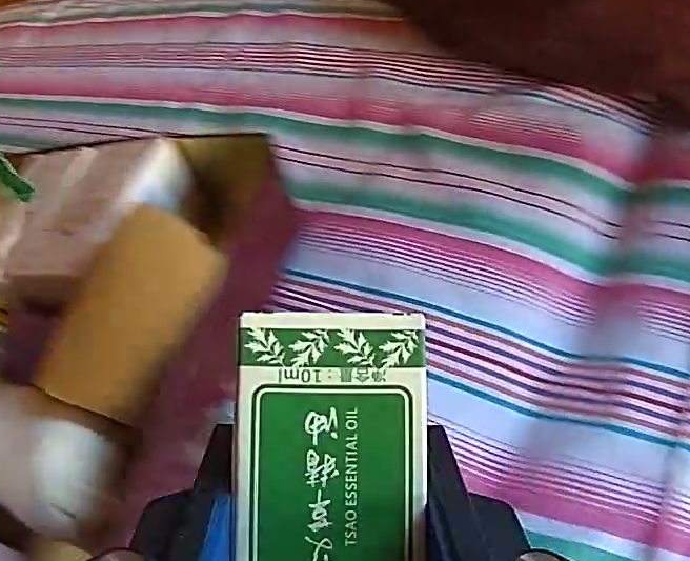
* **the spot at pixel (x=303, y=45) observed depth:** 43.1 cm.
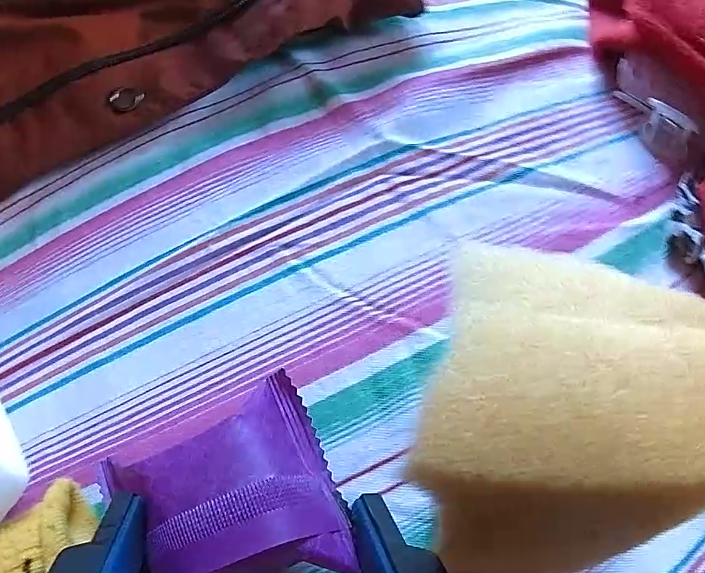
* **the spot at pixel (x=360, y=100) observed depth:** 21.7 cm.
